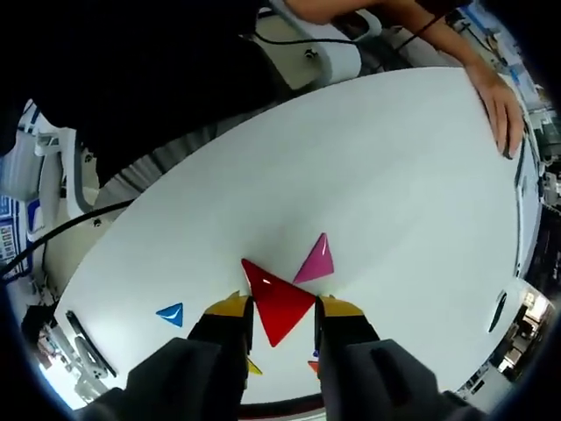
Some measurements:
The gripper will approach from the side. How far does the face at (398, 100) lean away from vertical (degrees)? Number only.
90

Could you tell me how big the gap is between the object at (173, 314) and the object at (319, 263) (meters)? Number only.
0.095

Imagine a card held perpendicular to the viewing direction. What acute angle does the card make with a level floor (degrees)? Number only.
4

